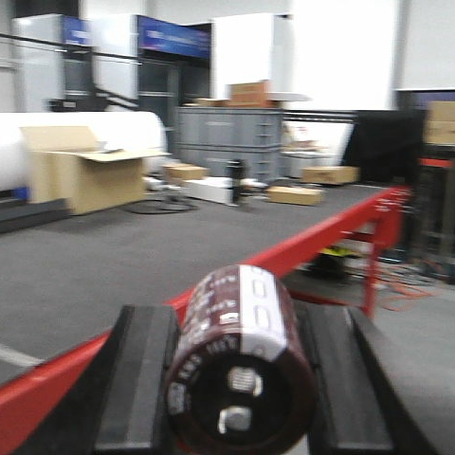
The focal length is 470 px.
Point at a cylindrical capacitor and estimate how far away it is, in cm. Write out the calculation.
Pixel: (238, 364)
Edges: (172, 359), (308, 359)
Size in pixels = 308 - 172 = 136 px
Real size ≈ 2.7 cm
Distance = focal length * real size / size in pixels = 470 * 2.7 / 136 = 9.3 cm
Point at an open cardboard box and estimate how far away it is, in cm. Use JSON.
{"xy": [87, 174], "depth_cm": 205.7}
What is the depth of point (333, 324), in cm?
10.6
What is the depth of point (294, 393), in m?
0.09
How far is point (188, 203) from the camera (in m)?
1.99
